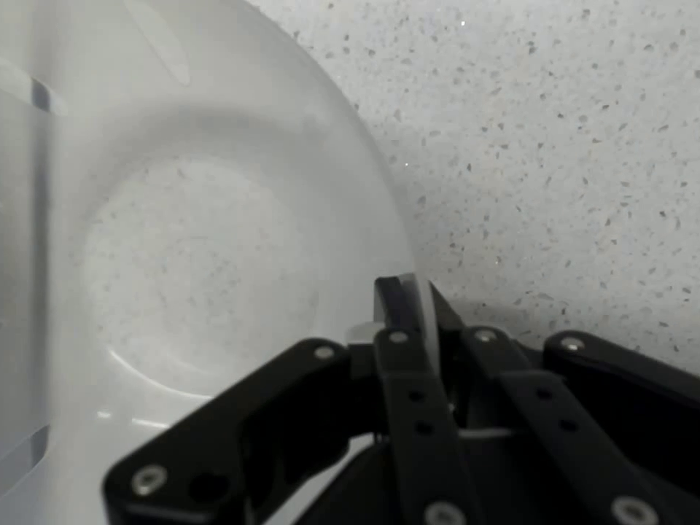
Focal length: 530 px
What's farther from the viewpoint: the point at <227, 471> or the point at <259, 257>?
the point at <259, 257>
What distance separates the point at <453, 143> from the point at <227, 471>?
~15.8 centimeters
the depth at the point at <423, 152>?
~21.0 centimeters
